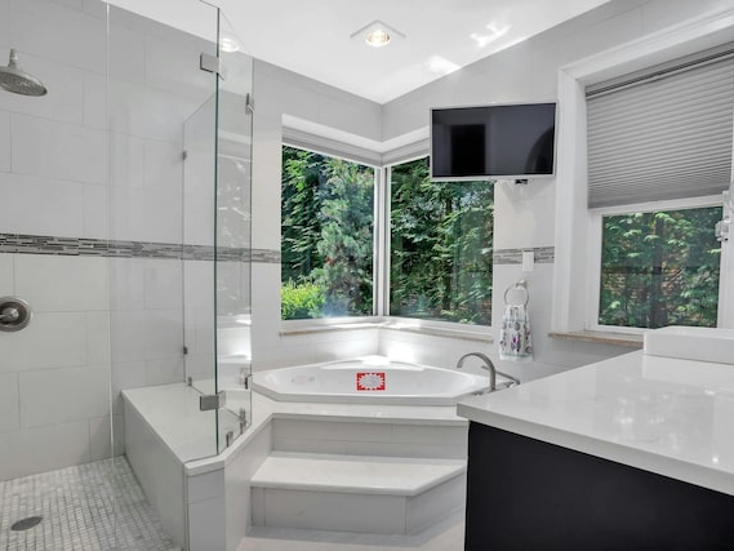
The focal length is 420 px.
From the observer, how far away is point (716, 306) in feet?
6.76

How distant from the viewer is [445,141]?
8.93ft

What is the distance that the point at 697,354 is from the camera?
124cm

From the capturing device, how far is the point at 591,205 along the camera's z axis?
2531 mm

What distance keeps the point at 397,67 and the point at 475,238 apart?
4.41 ft

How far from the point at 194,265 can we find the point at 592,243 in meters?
2.25

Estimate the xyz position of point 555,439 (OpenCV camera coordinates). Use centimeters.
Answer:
(31, 27, 68)

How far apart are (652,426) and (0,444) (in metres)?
2.46

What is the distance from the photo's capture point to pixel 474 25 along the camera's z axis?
2450 millimetres

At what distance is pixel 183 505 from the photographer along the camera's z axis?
5.11ft

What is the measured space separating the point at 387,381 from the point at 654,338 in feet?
6.80

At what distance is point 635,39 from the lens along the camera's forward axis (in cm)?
215

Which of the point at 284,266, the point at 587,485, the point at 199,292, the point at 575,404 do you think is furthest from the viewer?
the point at 284,266

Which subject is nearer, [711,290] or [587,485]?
[587,485]

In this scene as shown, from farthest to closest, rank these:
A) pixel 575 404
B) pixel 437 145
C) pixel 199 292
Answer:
pixel 437 145 → pixel 199 292 → pixel 575 404

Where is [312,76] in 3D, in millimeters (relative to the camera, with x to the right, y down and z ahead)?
(-404, -1477, 3138)

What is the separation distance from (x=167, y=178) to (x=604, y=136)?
2.42 metres

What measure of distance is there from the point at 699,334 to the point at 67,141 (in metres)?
2.79

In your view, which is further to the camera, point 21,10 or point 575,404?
point 21,10

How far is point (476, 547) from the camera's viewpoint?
2.71 feet

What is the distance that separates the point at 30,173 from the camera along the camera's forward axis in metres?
2.02

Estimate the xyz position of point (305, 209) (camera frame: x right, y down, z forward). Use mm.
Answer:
(-501, -531, 3406)

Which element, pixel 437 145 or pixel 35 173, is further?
pixel 437 145
